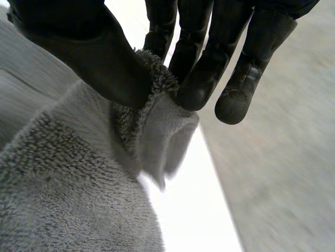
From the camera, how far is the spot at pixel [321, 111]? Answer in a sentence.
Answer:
The camera depth at the spot at pixel [321, 111] is 0.547 m.
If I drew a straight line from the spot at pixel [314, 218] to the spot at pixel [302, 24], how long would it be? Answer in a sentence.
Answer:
A straight line from the spot at pixel [314, 218] to the spot at pixel [302, 24] would be 0.566 m long.
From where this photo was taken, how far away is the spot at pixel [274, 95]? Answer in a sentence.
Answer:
The estimated depth of the spot at pixel [274, 95] from the camera is 0.625 m.
